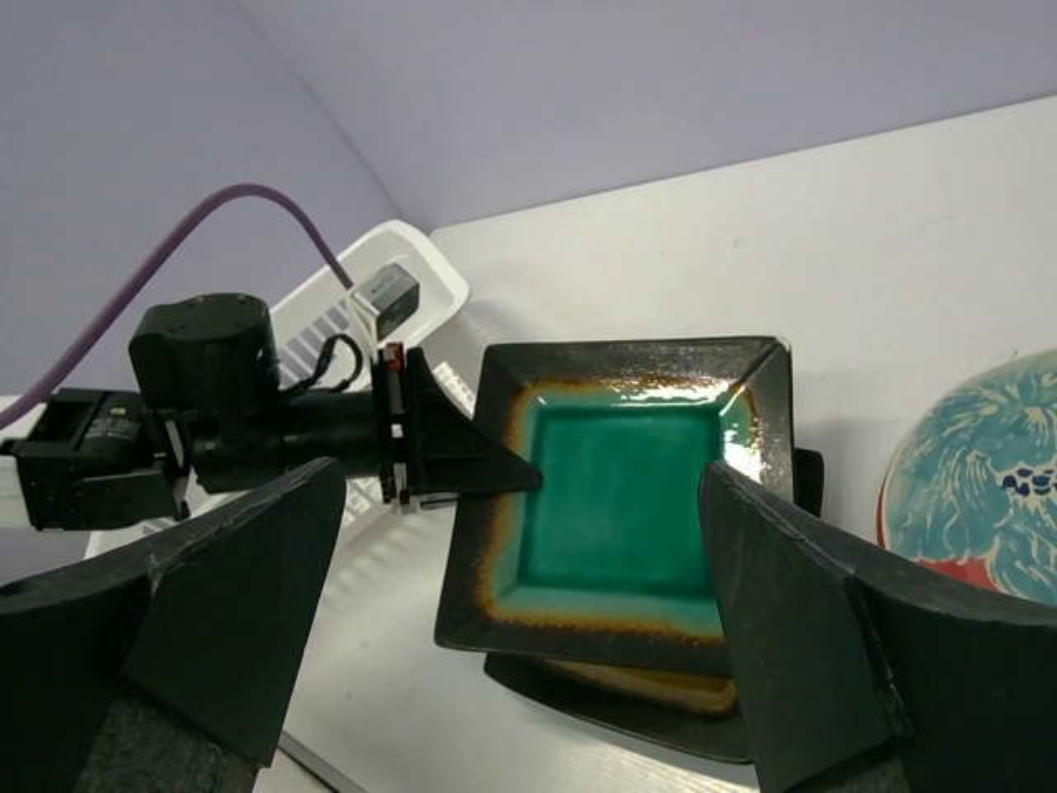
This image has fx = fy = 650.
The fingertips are 27.6 cm off the tabletop.
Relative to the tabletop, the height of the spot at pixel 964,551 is 2.6 cm.
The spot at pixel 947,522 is 2.8 cm above the tabletop.
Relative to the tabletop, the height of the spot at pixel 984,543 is 2.4 cm.
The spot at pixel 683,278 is 0.0 cm above the tabletop.
